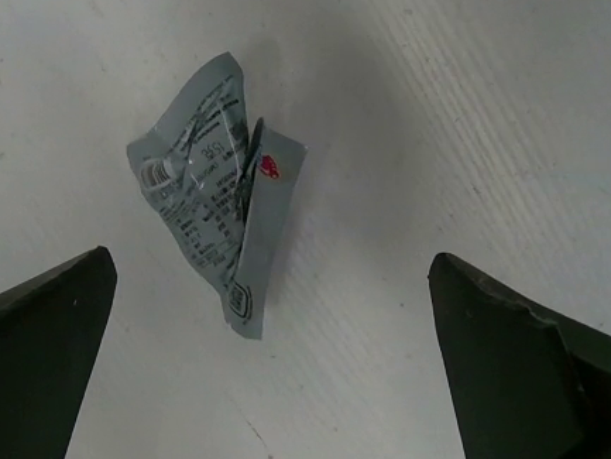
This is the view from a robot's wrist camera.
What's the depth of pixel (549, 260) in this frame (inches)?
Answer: 8.9 in.
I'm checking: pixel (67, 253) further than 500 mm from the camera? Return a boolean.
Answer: False
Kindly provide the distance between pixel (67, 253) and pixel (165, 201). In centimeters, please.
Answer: 6.6 cm.
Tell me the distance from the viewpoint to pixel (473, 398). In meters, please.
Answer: 0.119 m.
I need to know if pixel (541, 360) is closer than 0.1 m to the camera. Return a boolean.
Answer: True
